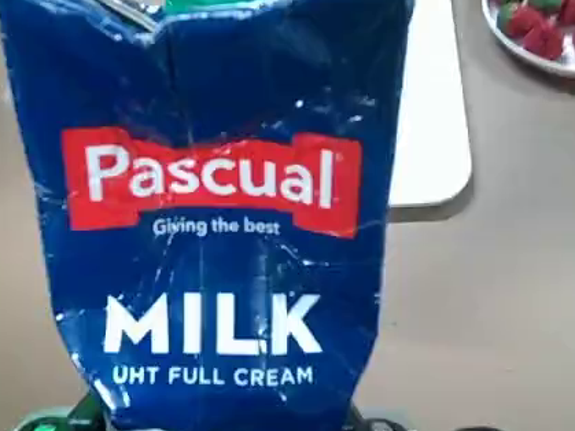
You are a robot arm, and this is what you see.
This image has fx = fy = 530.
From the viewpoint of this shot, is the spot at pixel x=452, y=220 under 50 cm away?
yes

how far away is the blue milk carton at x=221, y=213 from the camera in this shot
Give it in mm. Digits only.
81

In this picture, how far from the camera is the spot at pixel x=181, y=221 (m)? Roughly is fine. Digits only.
0.08

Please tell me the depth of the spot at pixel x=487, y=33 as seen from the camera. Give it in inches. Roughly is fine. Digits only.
20

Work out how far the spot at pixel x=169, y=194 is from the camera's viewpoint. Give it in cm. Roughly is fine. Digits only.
8

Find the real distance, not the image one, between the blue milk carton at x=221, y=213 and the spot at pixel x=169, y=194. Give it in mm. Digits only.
8

